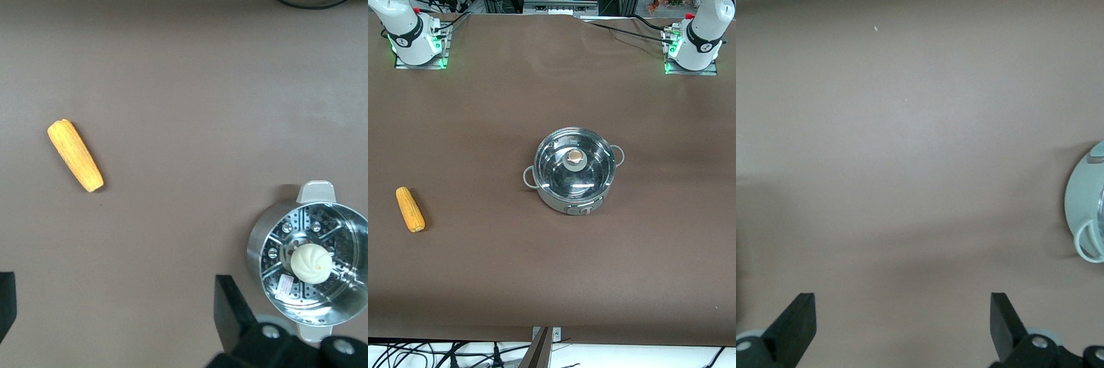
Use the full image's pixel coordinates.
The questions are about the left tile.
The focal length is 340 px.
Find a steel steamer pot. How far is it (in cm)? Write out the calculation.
Position in the image: (349, 276)
Edge pixels: (271, 207), (362, 310)
Size in the image = sqrt((362 - 271)**2 + (310 - 207)**2) = 137 px
True size ~ 25.1 cm
Depth = focal length * true size / size in the image = 340 * 25.1 / 137 = 62.3 cm
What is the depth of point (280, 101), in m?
0.699
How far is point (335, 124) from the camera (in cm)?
70.1
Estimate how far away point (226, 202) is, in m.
0.705
